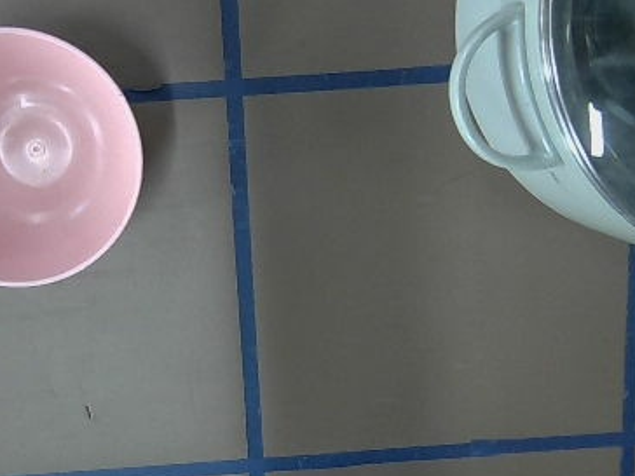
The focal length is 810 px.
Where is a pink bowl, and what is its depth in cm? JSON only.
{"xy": [9, 140], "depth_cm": 46.0}
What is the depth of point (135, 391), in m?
0.50
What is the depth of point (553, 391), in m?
0.51
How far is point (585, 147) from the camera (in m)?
0.35
